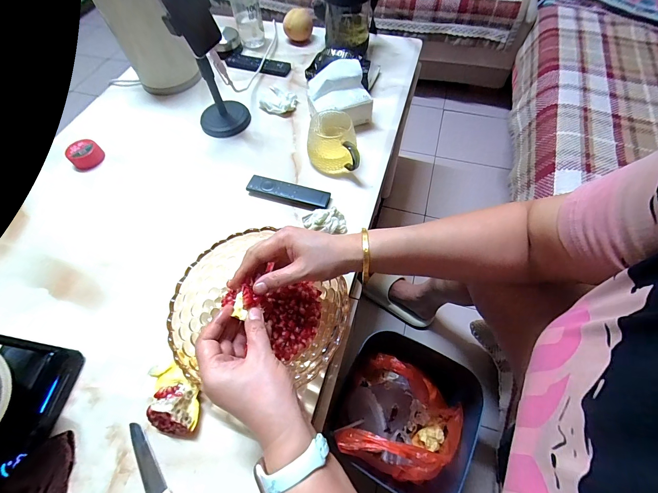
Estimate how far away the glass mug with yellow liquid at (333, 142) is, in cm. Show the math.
Edges: (333, 110), (333, 174)
Physical size ~ 12.5 cm
Size in pixels = 174 - 110 = 64 px
Focal length ~ 300 px
Depth = focal length * physical size / size in pixels = 300 * 12.5 / 64 = 58.6 cm
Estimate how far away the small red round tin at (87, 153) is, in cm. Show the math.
Edges: (74, 142), (95, 167)
Physical size ~ 7.0 cm
Size in pixels = sqrt((95 - 74)**2 + (167 - 142)**2) = 33 px
Depth = focal length * physical size / size in pixels = 300 * 7.0 / 33 = 63.6 cm
